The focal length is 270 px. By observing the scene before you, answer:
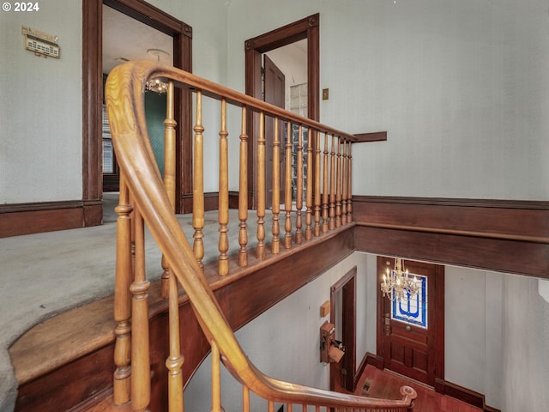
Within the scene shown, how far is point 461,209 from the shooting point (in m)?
2.23

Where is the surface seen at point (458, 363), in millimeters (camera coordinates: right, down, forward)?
(3043, 2603, 4496)

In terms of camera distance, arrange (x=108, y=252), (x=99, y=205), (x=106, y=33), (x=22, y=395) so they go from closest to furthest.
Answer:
1. (x=22, y=395)
2. (x=108, y=252)
3. (x=99, y=205)
4. (x=106, y=33)

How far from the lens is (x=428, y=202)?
237cm

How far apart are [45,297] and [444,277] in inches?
209

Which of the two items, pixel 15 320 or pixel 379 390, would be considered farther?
pixel 379 390

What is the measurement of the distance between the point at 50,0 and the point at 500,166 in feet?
11.7

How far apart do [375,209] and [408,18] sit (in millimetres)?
1739

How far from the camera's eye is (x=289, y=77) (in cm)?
520

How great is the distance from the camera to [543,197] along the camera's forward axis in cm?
196

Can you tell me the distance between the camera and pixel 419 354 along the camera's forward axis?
4852mm

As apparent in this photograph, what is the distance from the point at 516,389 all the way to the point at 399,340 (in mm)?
2016

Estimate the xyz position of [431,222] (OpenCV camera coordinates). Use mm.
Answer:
(1365, 145, 2357)

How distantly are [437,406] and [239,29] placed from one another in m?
6.28

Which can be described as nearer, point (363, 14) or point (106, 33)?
point (363, 14)

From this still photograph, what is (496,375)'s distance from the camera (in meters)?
4.12

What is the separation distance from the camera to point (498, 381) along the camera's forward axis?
409cm

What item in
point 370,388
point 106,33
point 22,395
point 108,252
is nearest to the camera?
point 22,395

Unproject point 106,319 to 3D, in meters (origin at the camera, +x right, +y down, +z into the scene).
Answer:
(-0.47, 0.32, 0.76)

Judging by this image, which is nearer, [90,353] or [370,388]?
[90,353]

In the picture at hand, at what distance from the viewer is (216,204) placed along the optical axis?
350cm

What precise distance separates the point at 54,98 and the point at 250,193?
82.1 inches

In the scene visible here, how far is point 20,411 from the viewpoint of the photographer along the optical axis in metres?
0.55
